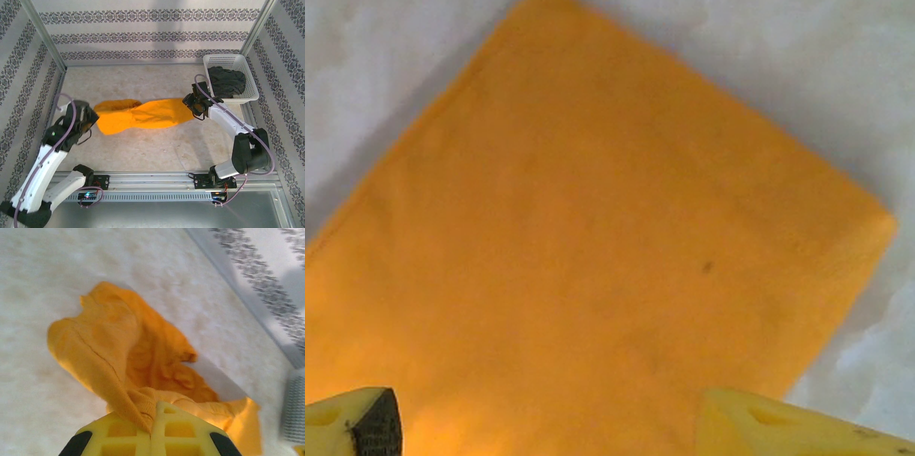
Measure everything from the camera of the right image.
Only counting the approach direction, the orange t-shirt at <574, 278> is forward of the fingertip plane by 0.107 meters.
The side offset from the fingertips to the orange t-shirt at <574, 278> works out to 0.011 meters right.
